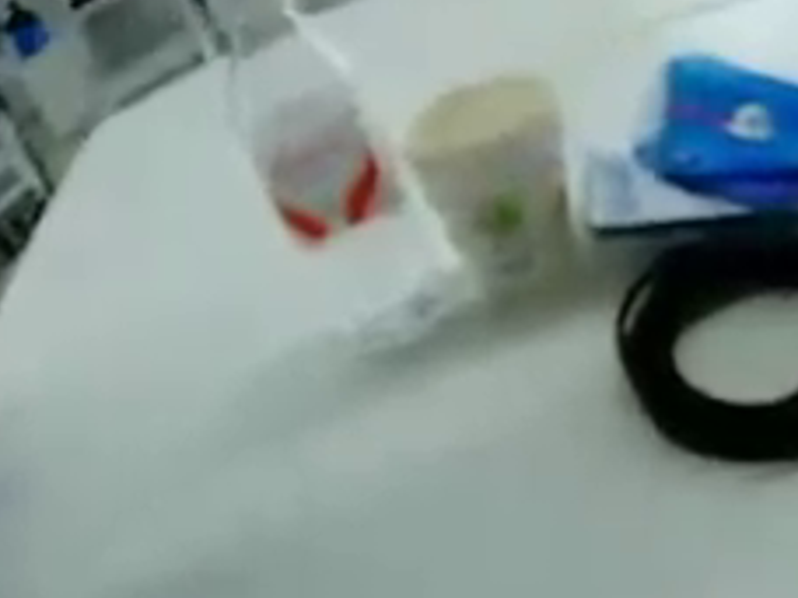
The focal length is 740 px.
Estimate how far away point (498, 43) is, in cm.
63.8
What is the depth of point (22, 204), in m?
2.463
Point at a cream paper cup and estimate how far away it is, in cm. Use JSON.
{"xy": [488, 141], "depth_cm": 28.3}
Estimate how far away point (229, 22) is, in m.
0.244
